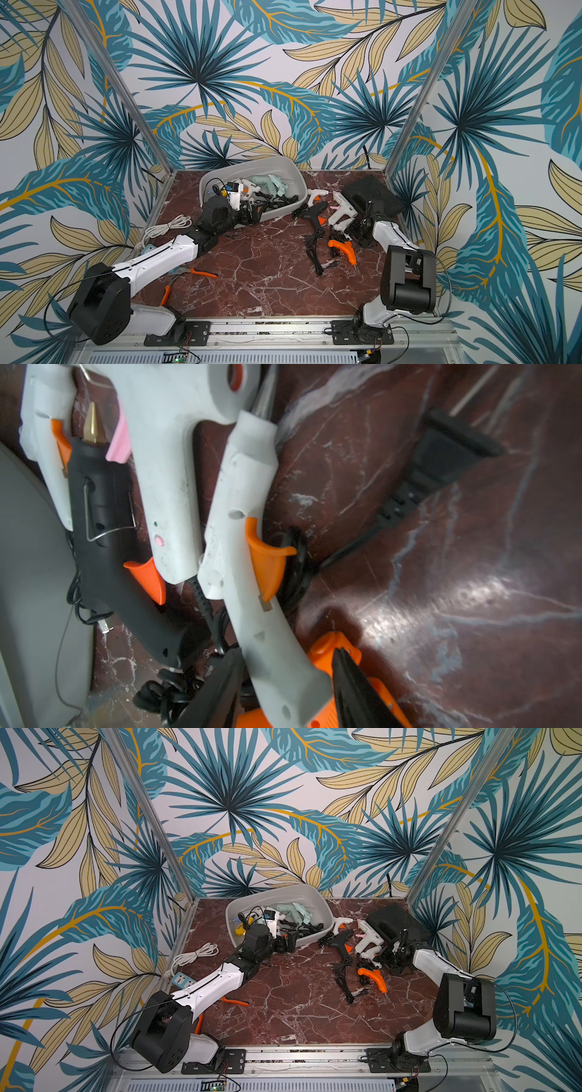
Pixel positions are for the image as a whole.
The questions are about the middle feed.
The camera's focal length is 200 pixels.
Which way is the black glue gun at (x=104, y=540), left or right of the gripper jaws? Left
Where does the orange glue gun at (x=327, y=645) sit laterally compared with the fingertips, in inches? Right: 0.9 in
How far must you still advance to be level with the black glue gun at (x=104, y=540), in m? Approx. 0.085 m
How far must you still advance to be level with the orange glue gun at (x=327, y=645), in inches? Approx. 0.7 in
